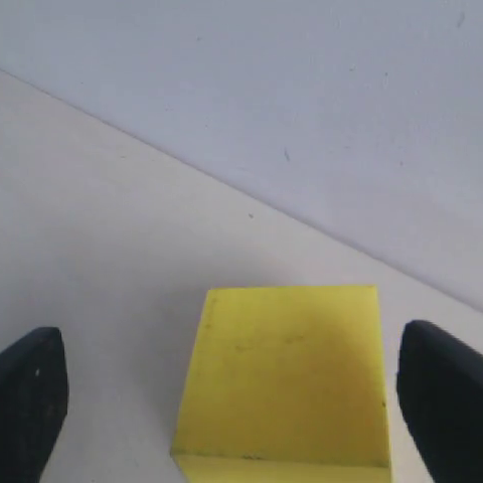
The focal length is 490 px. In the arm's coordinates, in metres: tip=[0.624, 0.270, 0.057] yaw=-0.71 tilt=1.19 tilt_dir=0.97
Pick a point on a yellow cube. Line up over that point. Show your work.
Yellow cube: pixel (283, 377)
Spot straight below the gripper: (252, 404)
Gap right in the picture ≈ 0.010 m
Gap up in the picture ≈ 0.007 m
Picture right, in the arm's axes = (cos(yaw), sin(yaw)) = (cos(-0.71), sin(-0.71)) = (0.758, -0.652)
Picture up, in the arm's axes = (-sin(yaw), cos(yaw)) = (0.652, 0.758)
Move = gap right × picture right + gap up × picture up = 0.010 × (0.758, -0.652) + 0.007 × (0.652, 0.758) = (0.012, -0.001) m
Target = tip + move = (0.624, 0.270) + (0.012, -0.001) = (0.636, 0.269) m
Length of the move = √(0.012² + (-0.001)²) = 0.012 m
Already lined up (within 0.02 m)? 0.012 < 0.02, so yes
